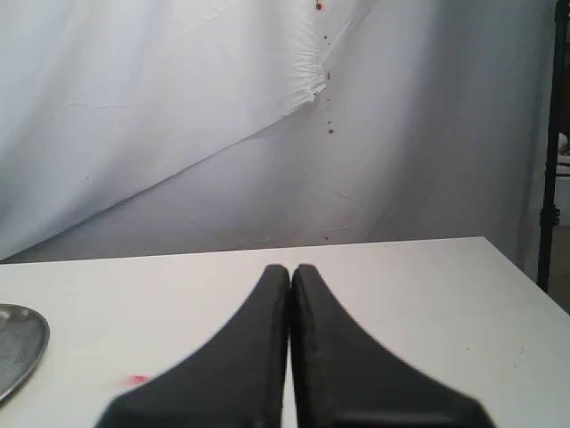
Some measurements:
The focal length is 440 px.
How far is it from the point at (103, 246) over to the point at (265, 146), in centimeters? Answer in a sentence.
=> Measured in 3D, the distance from the point at (103, 246) to the point at (265, 146) is 40.5 centimeters.
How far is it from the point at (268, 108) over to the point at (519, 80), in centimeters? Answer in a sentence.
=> Measured in 3D, the distance from the point at (268, 108) to the point at (519, 80) is 48.1 centimeters.
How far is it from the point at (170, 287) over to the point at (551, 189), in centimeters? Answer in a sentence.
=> Measured in 3D, the distance from the point at (170, 287) to the point at (551, 189) is 75.4 centimeters.
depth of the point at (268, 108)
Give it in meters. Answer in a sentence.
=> The point at (268, 108) sits 0.822 meters from the camera.
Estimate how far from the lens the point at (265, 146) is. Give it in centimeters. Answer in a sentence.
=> The point at (265, 146) sits 86.2 centimeters from the camera.
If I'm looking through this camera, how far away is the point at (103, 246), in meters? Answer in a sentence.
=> Looking through the camera, the point at (103, 246) is about 0.930 meters away.
